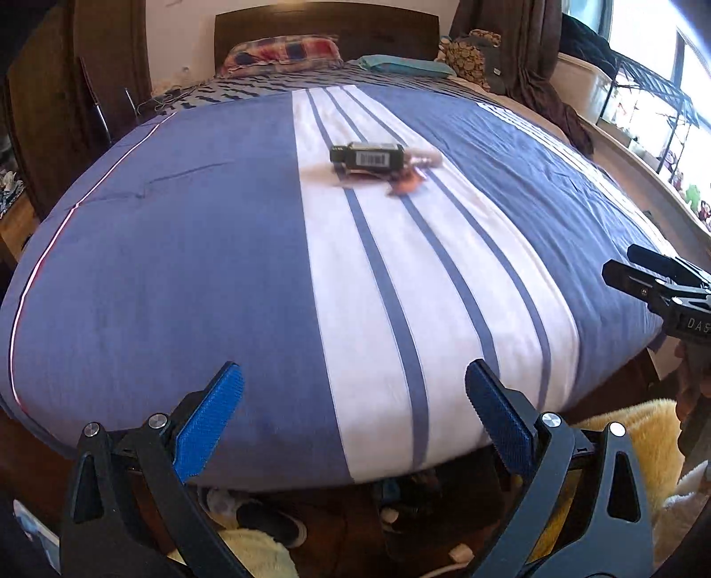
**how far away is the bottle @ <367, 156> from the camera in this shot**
~268 mm

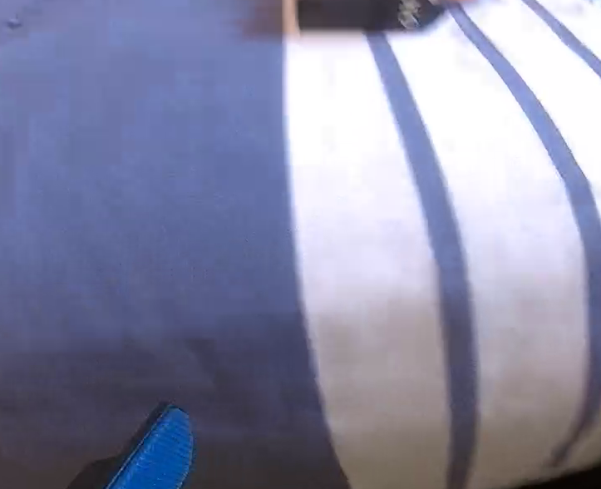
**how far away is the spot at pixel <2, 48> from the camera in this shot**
~309 mm

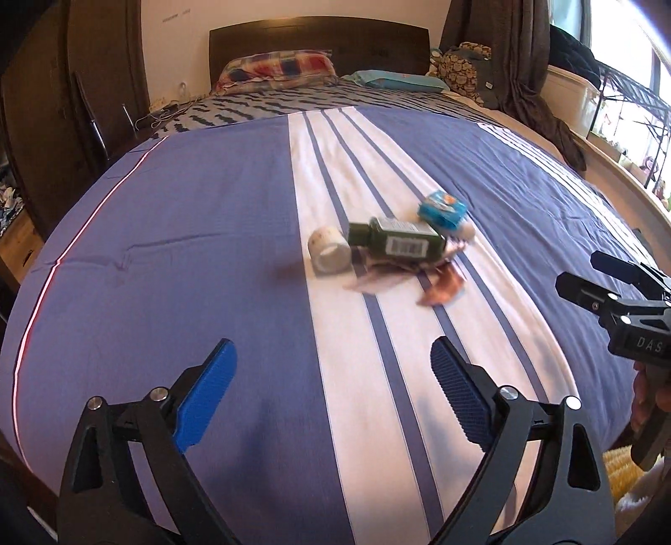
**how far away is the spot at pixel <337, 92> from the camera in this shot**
~942 mm

